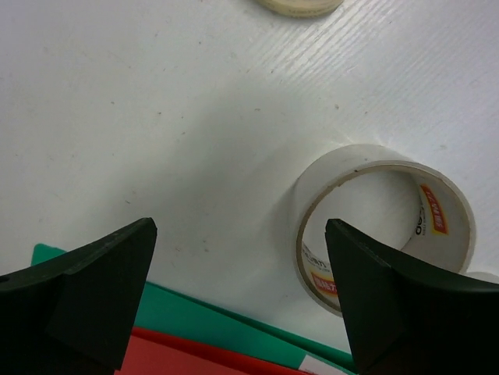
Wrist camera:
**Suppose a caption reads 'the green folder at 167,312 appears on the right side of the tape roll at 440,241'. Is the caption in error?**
yes

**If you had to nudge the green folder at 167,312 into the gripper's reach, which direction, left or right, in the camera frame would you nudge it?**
right

